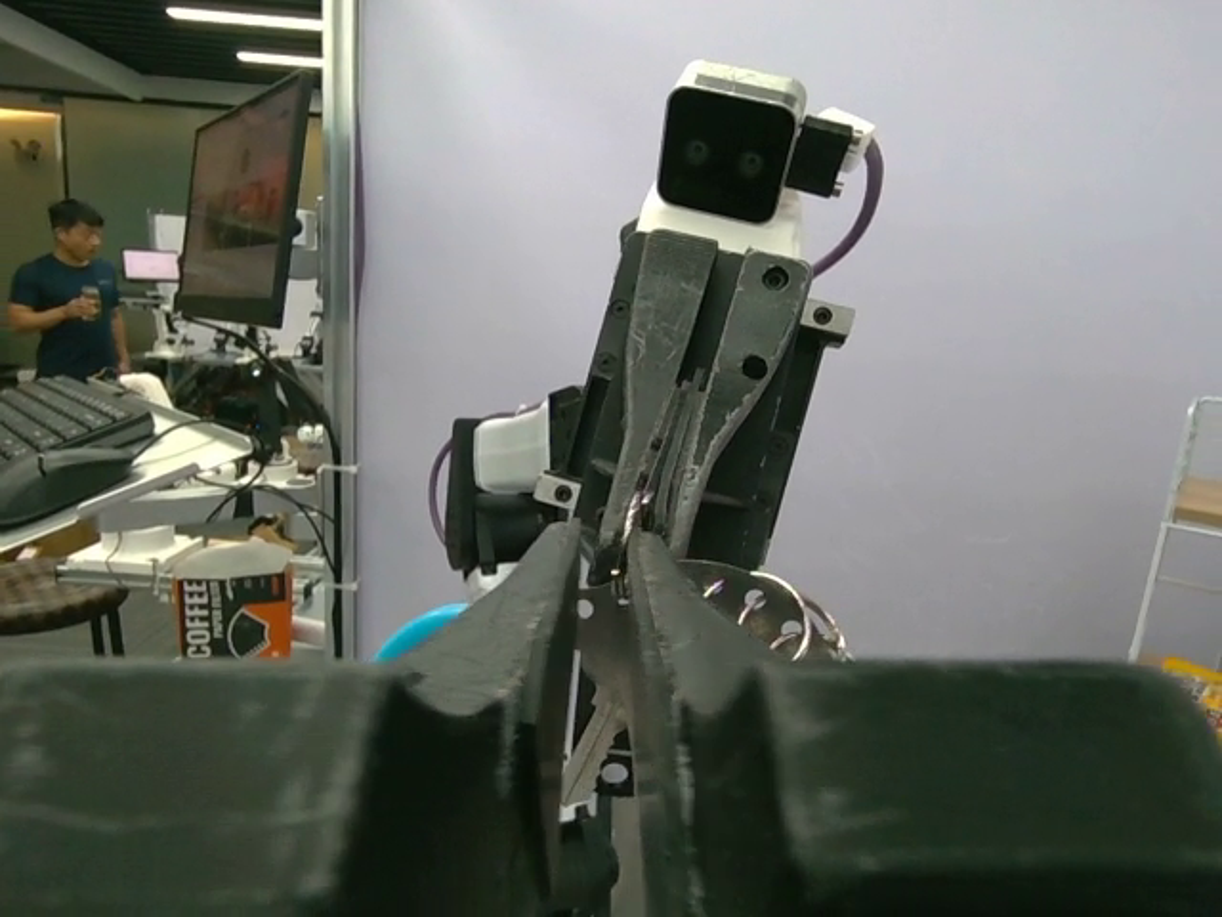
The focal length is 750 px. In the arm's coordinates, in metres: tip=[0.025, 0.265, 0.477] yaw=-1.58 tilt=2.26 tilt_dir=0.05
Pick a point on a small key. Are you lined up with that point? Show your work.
Small key: at (608, 721)
Where the gripper would land, going straight down: (594, 626)
Gap right in the image ≈ 0.004 m
Gap up in the image ≈ 0.001 m
Image right, in the arm's axes = (cos(yaw), sin(yaw)) = (cos(-1.58), sin(-1.58)) = (-0.009, -1.000)
Image up, in the arm's axes = (-sin(yaw), cos(yaw)) = (1.000, -0.009)
Move = gap right × image right + gap up × image up = 0.004 × (-0.009, -1.000) + 0.001 × (1.000, -0.009) = (0.001, -0.004) m
Goal = tip + move = (0.025, 0.265) + (0.001, -0.004) = (0.026, 0.261) m
Distance to move = √(0.001² + (-0.004)²) = 0.004 m
Lined up (within 0.02 m)? 0.004 < 0.02, so yes
